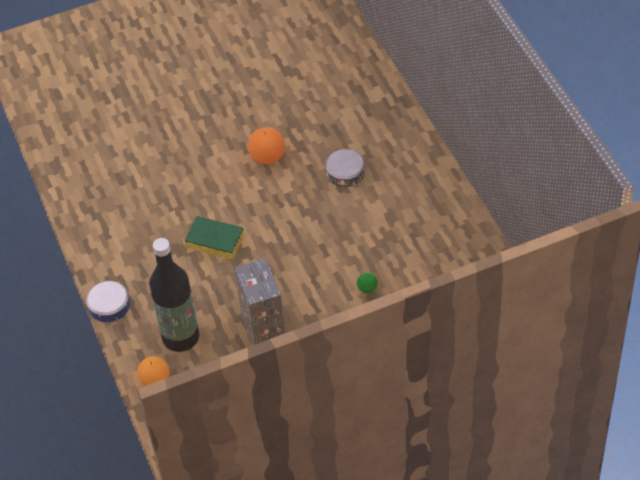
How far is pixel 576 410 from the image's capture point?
9.945ft

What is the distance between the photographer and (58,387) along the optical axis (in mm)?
4165

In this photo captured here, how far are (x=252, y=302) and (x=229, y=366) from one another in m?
0.56

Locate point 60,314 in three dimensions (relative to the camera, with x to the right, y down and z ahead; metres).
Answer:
(-0.709, 0.204, 4.312)

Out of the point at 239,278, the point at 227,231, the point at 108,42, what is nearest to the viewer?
the point at 239,278

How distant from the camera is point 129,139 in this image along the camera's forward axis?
11.487ft

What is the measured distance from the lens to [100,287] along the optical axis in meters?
3.21

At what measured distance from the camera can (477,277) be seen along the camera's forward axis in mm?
2545

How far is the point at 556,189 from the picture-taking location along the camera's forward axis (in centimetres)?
290.3

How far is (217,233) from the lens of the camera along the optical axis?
328.9cm

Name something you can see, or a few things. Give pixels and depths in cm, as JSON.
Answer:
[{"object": "bottle", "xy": [173, 301], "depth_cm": 300.9}, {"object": "ball", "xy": [367, 282], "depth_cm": 317.6}]

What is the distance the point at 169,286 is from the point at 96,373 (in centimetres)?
126.8

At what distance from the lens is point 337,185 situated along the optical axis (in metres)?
3.38

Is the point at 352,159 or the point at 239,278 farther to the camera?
the point at 352,159

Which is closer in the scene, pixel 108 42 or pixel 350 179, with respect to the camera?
pixel 350 179

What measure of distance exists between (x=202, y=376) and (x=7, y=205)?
2.26 meters

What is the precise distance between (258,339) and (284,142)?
0.52 meters

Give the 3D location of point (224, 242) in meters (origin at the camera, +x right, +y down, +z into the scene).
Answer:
(-0.198, 0.005, 3.274)
